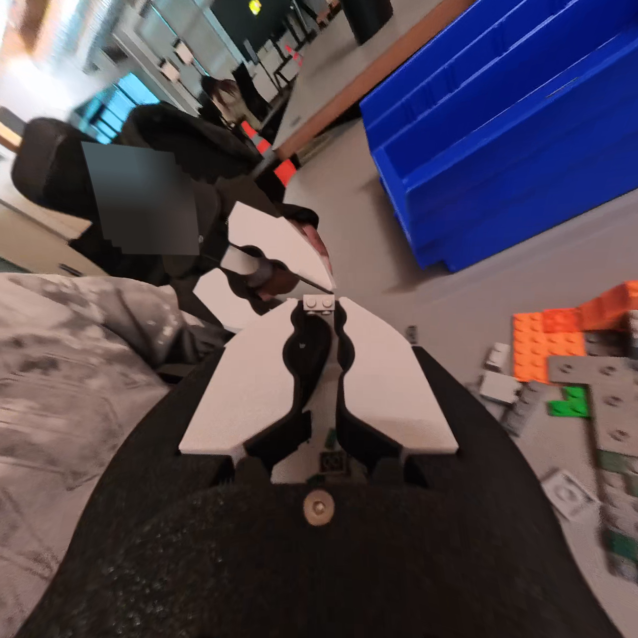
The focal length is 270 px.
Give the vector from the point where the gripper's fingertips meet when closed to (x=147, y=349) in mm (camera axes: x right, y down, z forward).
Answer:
(-243, 51, 236)

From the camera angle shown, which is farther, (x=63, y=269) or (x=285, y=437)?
(x=63, y=269)

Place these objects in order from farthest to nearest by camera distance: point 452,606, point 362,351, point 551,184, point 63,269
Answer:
point 63,269
point 551,184
point 362,351
point 452,606

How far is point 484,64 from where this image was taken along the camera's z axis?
0.272m

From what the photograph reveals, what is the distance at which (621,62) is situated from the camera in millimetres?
120

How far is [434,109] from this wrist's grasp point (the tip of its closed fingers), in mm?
296

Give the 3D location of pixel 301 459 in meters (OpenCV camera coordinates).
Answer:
(-0.015, 0.121, 0.232)

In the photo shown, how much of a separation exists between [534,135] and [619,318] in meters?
0.106

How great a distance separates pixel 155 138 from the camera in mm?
865

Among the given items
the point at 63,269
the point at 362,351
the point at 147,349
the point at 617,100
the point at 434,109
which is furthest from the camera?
the point at 63,269

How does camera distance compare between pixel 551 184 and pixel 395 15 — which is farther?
pixel 395 15

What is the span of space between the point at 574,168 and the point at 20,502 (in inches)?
16.57

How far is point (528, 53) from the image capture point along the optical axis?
26.4 centimetres

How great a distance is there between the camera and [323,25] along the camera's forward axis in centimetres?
272.3

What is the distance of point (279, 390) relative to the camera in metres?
0.078

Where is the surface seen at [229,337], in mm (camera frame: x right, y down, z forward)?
(-133, 28, 398)

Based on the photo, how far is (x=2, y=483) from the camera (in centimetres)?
18.3

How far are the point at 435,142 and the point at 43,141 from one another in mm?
355

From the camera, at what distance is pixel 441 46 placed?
0.862 ft

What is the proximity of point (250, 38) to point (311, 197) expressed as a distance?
560.4 centimetres

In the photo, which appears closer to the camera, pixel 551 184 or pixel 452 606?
pixel 452 606

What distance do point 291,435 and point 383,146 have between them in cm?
35.7

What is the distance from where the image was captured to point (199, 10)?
423.3 cm

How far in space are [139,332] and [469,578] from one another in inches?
16.71

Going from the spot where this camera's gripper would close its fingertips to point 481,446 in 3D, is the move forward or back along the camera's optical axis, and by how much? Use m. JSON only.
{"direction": "back", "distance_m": 0.080}

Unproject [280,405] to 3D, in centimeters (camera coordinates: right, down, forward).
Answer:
(-1.0, 2.4, 7.3)

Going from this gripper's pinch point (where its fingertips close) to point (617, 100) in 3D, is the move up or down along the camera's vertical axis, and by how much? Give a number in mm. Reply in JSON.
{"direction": "up", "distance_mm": 100}
